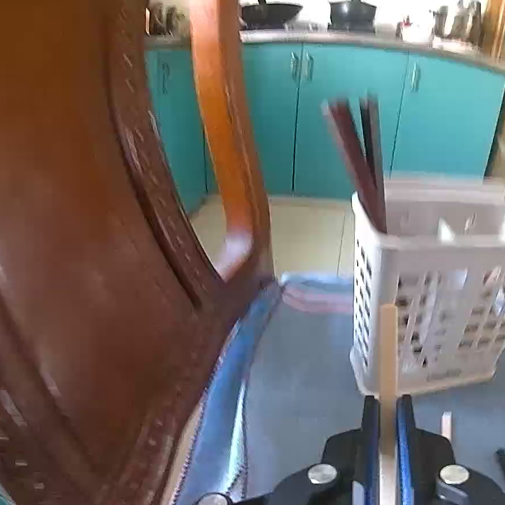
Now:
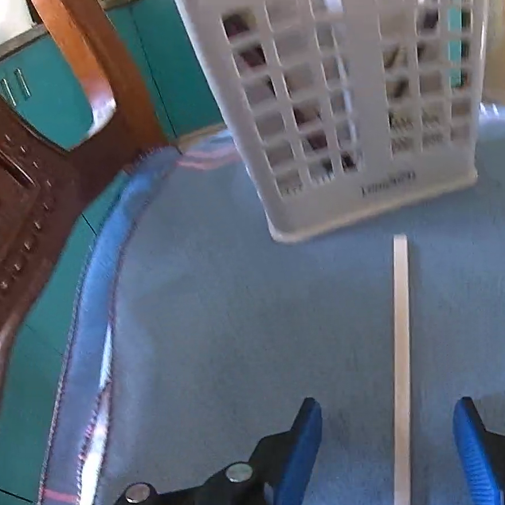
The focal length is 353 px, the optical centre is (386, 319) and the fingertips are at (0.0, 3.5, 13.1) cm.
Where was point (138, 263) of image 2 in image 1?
[261, 385]
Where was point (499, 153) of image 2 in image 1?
out of view
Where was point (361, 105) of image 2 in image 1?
[449, 335]
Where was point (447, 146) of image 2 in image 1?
[484, 357]
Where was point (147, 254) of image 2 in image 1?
[266, 378]
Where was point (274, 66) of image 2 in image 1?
[415, 310]
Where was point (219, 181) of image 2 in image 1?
[315, 327]
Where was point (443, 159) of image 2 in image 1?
[479, 364]
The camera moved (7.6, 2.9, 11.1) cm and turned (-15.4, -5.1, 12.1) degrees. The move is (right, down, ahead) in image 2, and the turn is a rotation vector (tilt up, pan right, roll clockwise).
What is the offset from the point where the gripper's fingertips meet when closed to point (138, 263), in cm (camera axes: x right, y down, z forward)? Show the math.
Same point in image 1: (261, 385)
Lens distortion: too large to triangulate
Depth by eye ≈ 17.1 cm
Right of the camera ≈ -14.8 cm
Down from the camera ≈ -3.3 cm
From the fingertips = (right, down, depth) - fingertips = (-14.8, -3.3, 17.1) - (0.0, 3.5, 13.1) = (-14.8, -6.8, 4.0) cm
Between the fingers? no
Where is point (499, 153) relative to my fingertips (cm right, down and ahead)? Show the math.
Same point in image 1: out of view, so can't triangulate
Depth by eye ≈ 21.5 cm
Right of the camera ≈ 7.8 cm
Down from the camera ≈ -11.4 cm
From the fingertips = (right, down, depth) - fingertips = (7.8, -11.4, 21.5) - (0.0, 3.5, 13.1) = (7.8, -14.9, 8.4) cm
Between the fingers? no
